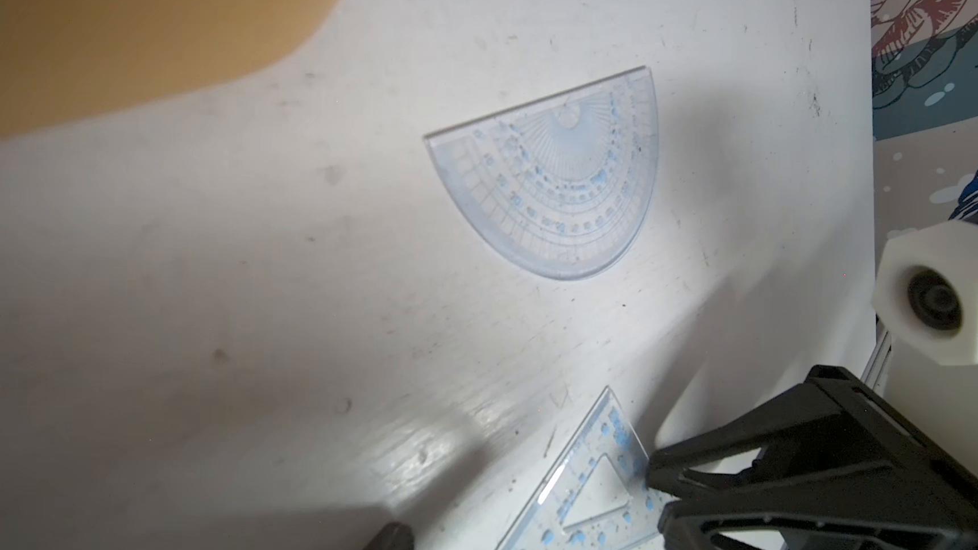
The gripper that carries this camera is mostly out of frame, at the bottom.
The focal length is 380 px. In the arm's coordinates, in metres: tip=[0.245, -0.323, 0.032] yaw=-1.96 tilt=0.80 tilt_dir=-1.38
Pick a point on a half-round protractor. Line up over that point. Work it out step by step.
Half-round protractor: at (547, 170)
Where the gripper would land: (485, 497)
Gap right in the picture ≈ 0.024 m
Gap up in the picture ≈ 0.094 m
Picture right, in the arm's axes = (cos(yaw), sin(yaw)) = (cos(-1.96), sin(-1.96)) = (-0.379, -0.925)
Picture up, in the arm's axes = (-sin(yaw), cos(yaw)) = (0.925, -0.379)
Move = gap right × picture right + gap up × picture up = 0.024 × (-0.379, -0.925) + 0.094 × (0.925, -0.379) = (0.078, -0.058) m
Goal = tip + move = (0.245, -0.323) + (0.078, -0.058) = (0.323, -0.381) m
Length of the move = √(0.078² + (-0.058)²) = 0.097 m
Lined up before the move (within 0.02 m)? 0.097 ≥ 0.02, so no
